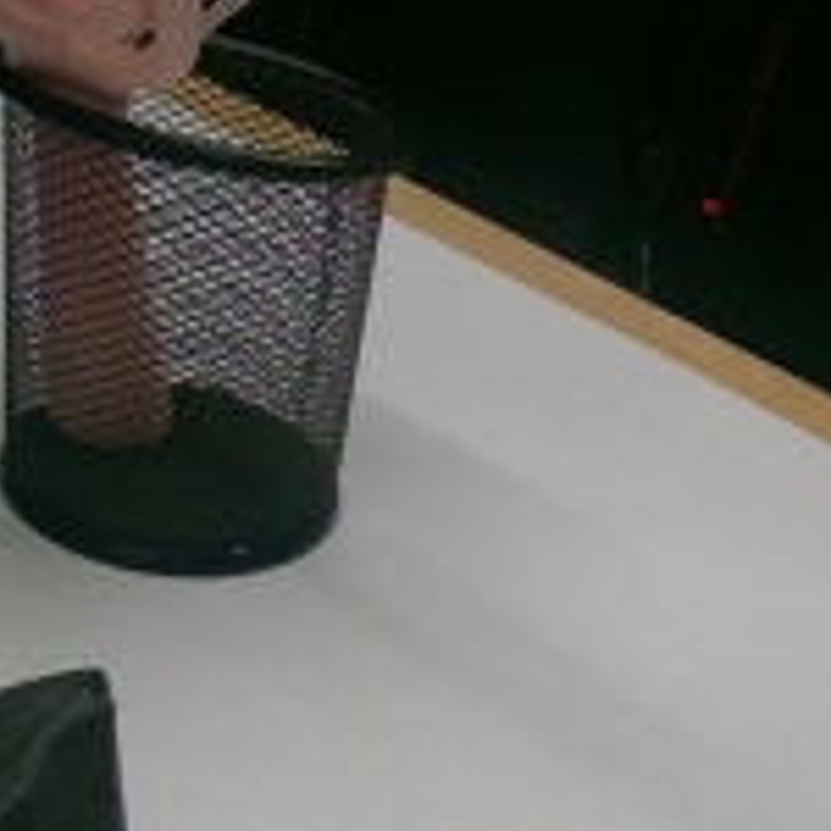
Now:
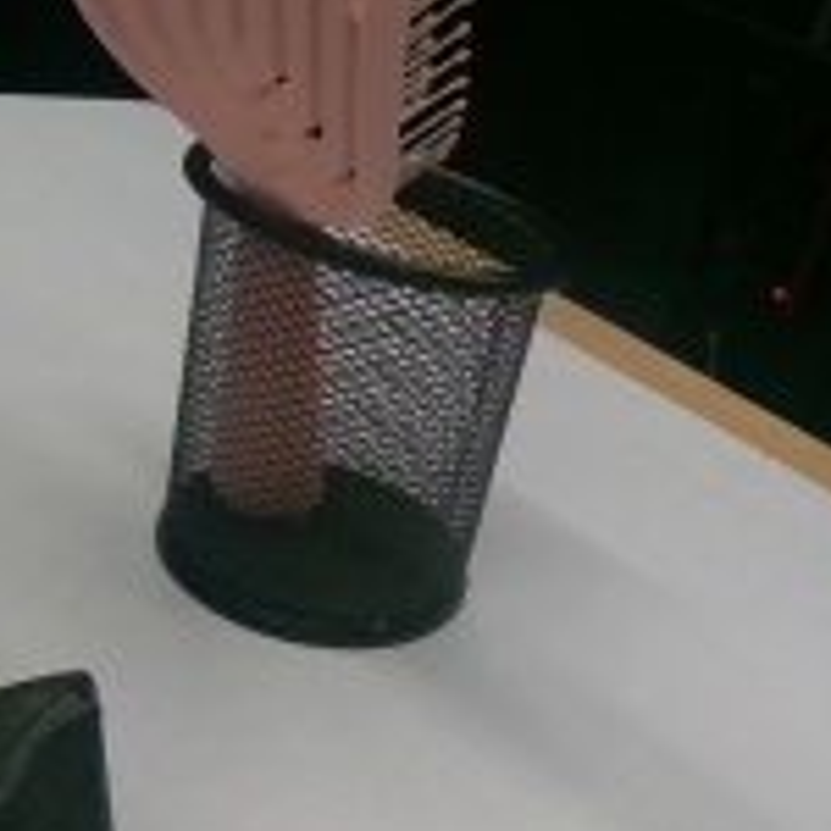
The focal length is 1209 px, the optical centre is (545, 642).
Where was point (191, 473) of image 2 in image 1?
[26, 405]
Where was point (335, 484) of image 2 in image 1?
[184, 407]
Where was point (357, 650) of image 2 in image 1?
[222, 579]
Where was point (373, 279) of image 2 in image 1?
[187, 168]
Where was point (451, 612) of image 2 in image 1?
[323, 534]
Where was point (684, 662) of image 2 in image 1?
[579, 575]
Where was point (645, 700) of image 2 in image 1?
[536, 617]
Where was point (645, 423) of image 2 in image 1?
[544, 332]
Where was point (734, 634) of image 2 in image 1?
[633, 544]
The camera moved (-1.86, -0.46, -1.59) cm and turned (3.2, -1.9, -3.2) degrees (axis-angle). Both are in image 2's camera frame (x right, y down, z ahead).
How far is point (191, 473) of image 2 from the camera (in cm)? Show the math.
In image 1: (26, 405)
Lens distortion: small
Corrected for the turn = (26, 405) rotated by (-3.2, 1.9, 3.2) degrees = (89, 450)
Disparity in x = 89 - 191 = -102 px
Pixels from centre = 89 - 545 = -456 px
Depth = (focal length * move right - pixels from centre * move ahead) / disparity = (1209 * (-1.86) - (-456) * (-1.59)) / (-102) = (-2248.74 - 725.04) / (-102) = -2973.78 / (-102) = 29.2 cm
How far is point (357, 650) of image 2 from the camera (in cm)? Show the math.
In image 1: (222, 579)
Lens distortion: small
Corrected for the turn = (222, 579) rotated by (-3.2, 1.9, 3.2) degrees = (267, 630)
Disparity in x = 267 - 357 = -90 px
Pixels from centre = 267 - 545 = -278 px
Depth = (focal length * move right - pixels from centre * move ahead) / disparity = (1209 * (-1.86) - (-278) * (-1.59)) / (-90) = (-2248.74 - 442.02) / (-90) = -2690.76 / (-90) = 29.9 cm
